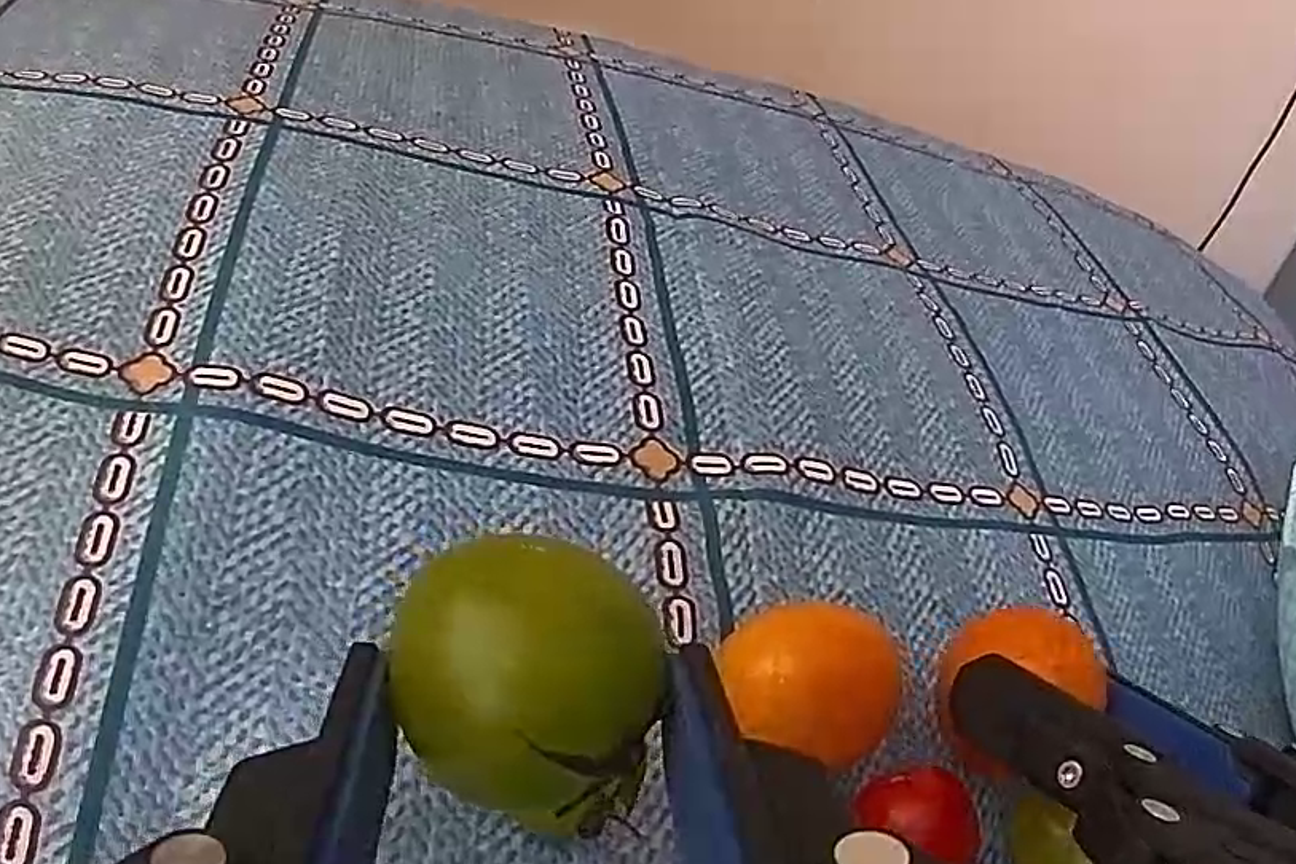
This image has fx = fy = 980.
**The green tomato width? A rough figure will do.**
3 cm

